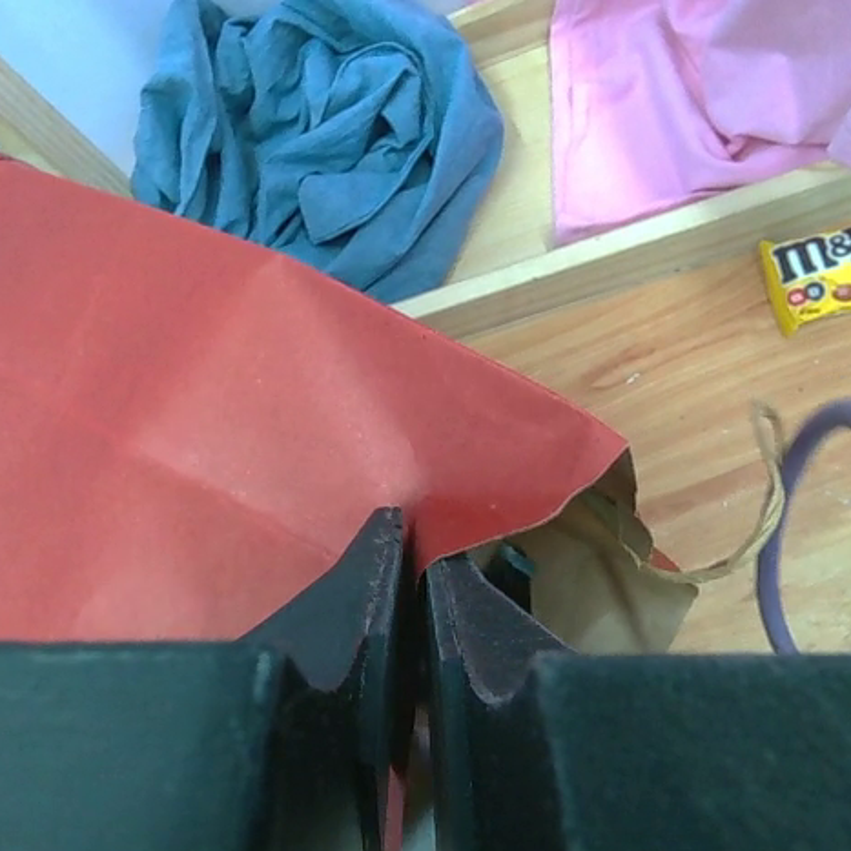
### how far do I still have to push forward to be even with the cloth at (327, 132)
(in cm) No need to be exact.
37 centimetres.

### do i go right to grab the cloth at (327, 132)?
No.

